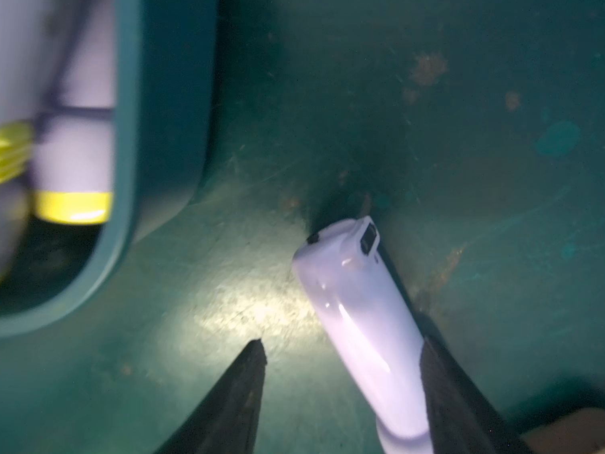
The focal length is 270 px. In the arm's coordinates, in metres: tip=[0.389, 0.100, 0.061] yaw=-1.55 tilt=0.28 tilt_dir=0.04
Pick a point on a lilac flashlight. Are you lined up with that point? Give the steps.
Lilac flashlight: at (362, 310)
Spot straight below the gripper: (345, 334)
Offset right in the picture: about 0.006 m
Offset up in the picture: about 0.010 m
Picture right, in the arm's axes = (cos(yaw), sin(yaw)) = (cos(-1.55), sin(-1.55)) = (0.021, -1.000)
Picture up, in the arm's axes = (-sin(yaw), cos(yaw)) = (1.000, 0.021)
Move = offset right * picture right + offset up * picture up = 0.006 * (0.021, -1.000) + 0.010 * (1.000, 0.021) = (0.010, -0.006) m
New position = tip + move = (0.389, 0.100) + (0.010, -0.006) = (0.399, 0.094) m
Distance to move = sqrt(0.010^2 + (-0.006)^2) = 0.012 m
Lined up (within 0.02 m)? 0.012 < 0.02, so yes
